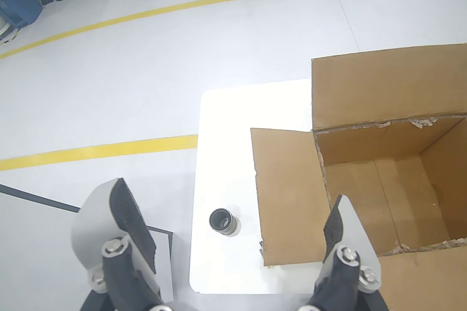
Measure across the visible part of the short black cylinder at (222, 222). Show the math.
Actual size ≈ 4.9 cm
Edge pixels: (214, 230), (231, 214)
Apparent size = √((231 - 214)² + (230 - 214)²) = 23 px
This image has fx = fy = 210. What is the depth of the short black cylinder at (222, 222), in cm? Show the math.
Depth = focal length × actual size / apparent size = 210 × 4.9 / 23 = 44.7 cm
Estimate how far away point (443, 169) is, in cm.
43.3
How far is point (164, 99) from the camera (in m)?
1.470
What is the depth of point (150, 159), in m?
1.308
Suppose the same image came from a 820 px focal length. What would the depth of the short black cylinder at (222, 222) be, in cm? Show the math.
Depth = focal length × actual size / apparent size = 820 × 4.9 / 23 = 174.7 cm
